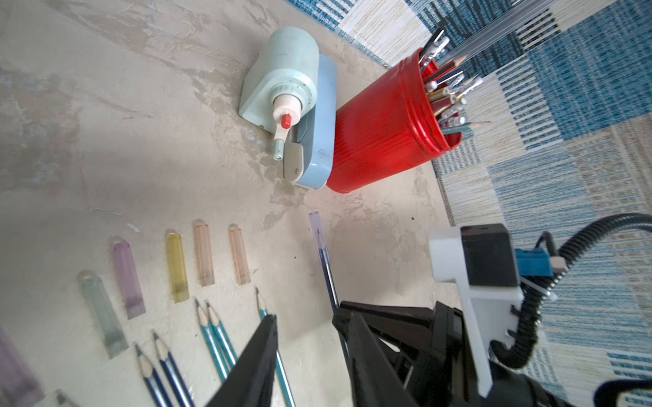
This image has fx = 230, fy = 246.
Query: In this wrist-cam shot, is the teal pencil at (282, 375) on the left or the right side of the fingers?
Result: Left.
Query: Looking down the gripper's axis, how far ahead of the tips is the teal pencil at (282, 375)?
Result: ~5.1 cm.
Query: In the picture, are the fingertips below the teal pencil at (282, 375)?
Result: No.
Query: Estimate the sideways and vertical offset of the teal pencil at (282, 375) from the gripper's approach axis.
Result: Left: 3.0 cm; down: 13.5 cm.
